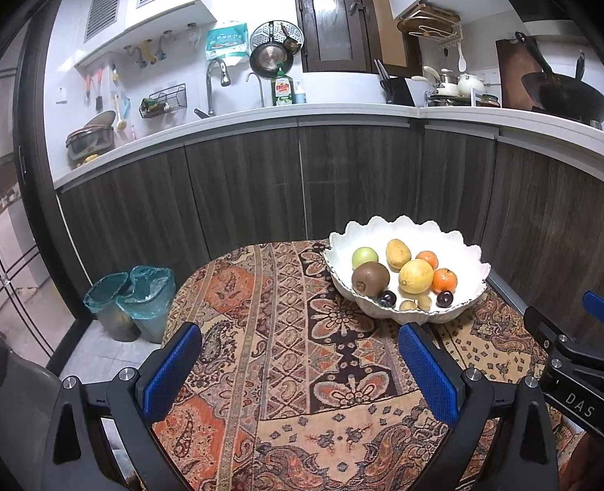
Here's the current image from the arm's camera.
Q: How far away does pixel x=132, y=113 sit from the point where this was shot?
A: 1045 mm
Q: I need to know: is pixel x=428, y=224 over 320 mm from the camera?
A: yes
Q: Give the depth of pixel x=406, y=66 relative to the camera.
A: 1087 mm
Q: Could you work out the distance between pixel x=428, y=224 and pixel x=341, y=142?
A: 441 mm
